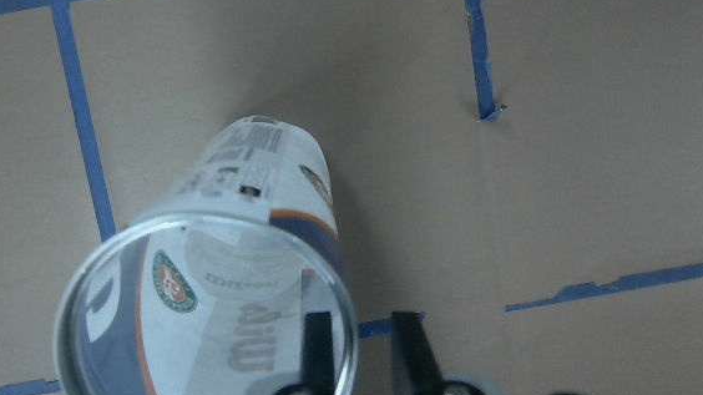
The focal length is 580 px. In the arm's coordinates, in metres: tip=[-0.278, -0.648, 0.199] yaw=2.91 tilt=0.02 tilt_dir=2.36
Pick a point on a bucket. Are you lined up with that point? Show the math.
Bucket: pixel (186, 309)
Going straight down, the gripper lands at: (359, 346)
Gap right in the picture ~ -0.060 m
Gap up in the picture ~ -0.008 m (as if seen from straight overhead; perspective puts the point's pixel above the landing spot)
Picture right, in the arm's axes = (cos(yaw), sin(yaw)) = (cos(2.91), sin(2.91)) = (-0.973, 0.230)
Picture up, in the arm's axes = (-sin(yaw), cos(yaw)) = (-0.230, -0.973)
Move = gap right * picture right + gap up * picture up = -0.060 * (-0.973, 0.230) + (-0.008) * (-0.230, -0.973) = (0.060, -0.006) m
Target = tip + move = (-0.278, -0.648) + (0.060, -0.006) = (-0.218, -0.654) m
Distance to move = sqrt(0.060**2 + (-0.006)**2) = 0.060 m
Lined up (within 0.02 m)? 0.060 >= 0.02, so no
